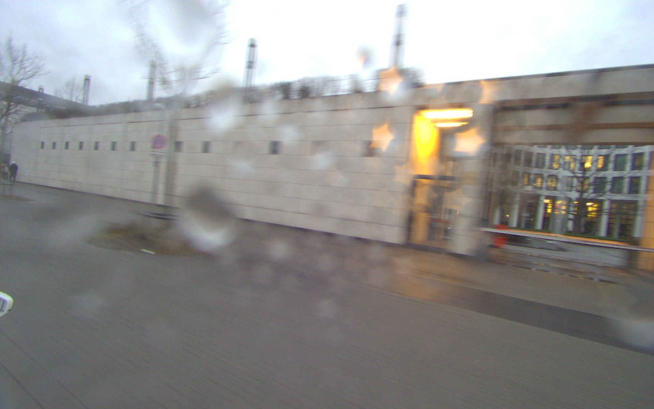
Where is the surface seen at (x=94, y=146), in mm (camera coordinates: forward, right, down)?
(24278, -16884, -4679)

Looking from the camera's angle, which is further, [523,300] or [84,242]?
[84,242]

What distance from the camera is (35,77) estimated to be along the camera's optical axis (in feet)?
51.9

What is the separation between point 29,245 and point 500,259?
13.6m

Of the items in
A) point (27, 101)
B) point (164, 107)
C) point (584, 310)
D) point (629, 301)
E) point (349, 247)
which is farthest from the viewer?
point (27, 101)

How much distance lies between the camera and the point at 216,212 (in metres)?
17.2

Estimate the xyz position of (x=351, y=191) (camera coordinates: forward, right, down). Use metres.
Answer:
(13.16, 0.89, -0.85)

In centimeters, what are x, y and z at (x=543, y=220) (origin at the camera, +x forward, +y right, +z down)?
(6084, 3889, 123)

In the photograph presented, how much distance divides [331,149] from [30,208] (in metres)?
11.4

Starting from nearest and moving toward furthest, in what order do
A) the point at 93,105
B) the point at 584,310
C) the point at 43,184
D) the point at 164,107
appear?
the point at 584,310 → the point at 164,107 → the point at 93,105 → the point at 43,184

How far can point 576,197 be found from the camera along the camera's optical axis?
58970 mm

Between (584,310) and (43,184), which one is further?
(43,184)

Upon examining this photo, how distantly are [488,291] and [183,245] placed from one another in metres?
6.55

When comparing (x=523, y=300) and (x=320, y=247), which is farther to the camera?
(x=320, y=247)

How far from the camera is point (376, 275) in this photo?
22.8ft

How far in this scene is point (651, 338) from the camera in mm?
4705

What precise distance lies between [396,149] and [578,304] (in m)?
7.44

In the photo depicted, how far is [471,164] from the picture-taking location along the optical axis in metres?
10.9

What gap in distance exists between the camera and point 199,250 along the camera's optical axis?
756 centimetres

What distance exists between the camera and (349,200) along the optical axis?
13.2 metres

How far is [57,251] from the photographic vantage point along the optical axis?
20.5 feet

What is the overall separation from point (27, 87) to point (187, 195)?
8.56 m

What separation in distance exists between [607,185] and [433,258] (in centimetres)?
6368
